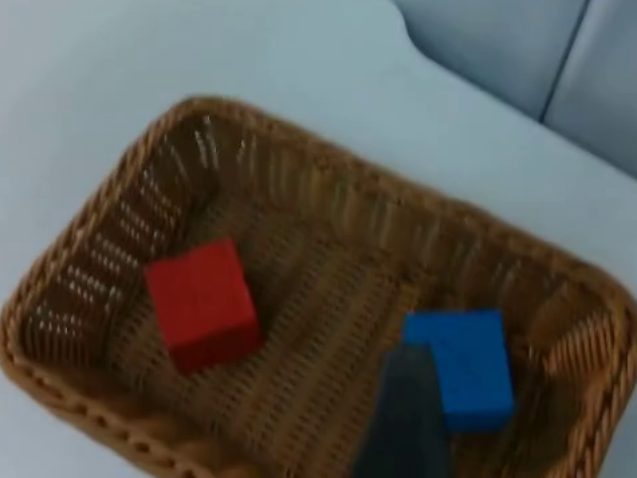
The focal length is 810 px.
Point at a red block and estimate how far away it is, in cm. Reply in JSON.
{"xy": [197, 289], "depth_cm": 42.1}
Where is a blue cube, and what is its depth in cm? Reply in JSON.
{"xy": [466, 340], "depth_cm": 40.1}
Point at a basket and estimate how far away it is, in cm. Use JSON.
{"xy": [346, 246], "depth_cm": 48.5}
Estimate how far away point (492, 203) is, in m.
0.507
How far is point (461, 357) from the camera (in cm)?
39.6
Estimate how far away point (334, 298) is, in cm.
47.1
